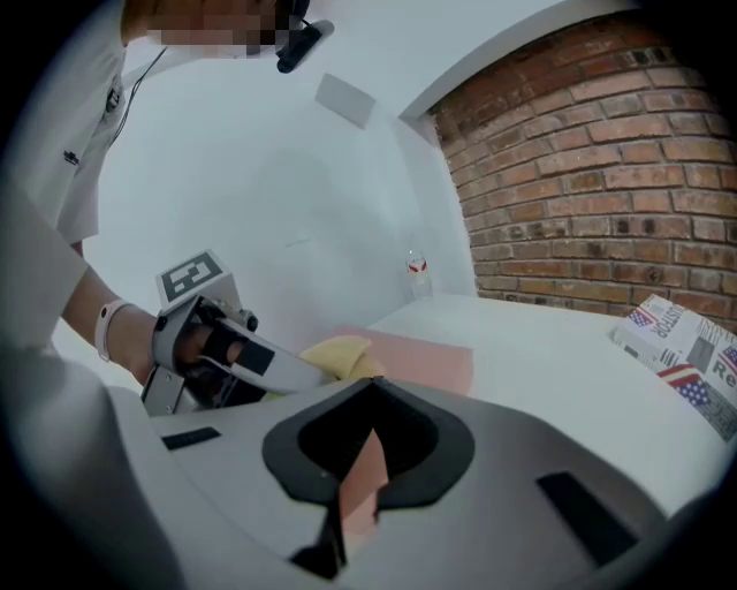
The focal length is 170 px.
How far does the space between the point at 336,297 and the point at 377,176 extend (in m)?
0.488

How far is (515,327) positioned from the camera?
289mm

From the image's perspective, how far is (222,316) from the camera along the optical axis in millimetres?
110

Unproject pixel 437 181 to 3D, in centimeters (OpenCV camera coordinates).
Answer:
(23.3, -40.6, 54.4)

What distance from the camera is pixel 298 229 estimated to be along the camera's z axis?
0.503m

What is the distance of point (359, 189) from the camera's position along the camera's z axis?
579 mm

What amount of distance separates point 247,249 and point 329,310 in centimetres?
31.9

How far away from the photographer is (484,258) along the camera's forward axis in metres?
0.583

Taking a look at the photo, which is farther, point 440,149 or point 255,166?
point 440,149

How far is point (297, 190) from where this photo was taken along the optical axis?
0.488 meters

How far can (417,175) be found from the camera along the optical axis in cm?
50.7

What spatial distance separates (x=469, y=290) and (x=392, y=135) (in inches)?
25.47

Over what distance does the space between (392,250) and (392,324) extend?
30.6cm

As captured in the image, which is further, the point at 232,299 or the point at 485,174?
the point at 485,174

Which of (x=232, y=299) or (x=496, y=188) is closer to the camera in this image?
(x=232, y=299)

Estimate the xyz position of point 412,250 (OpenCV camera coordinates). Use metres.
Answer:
(0.120, -0.130, 0.503)

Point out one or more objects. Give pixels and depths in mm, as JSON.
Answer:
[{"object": "sheet", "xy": [428, 361], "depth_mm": 221}, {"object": "cloth", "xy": [336, 352], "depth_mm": 141}]

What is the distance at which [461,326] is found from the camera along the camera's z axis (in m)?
0.366
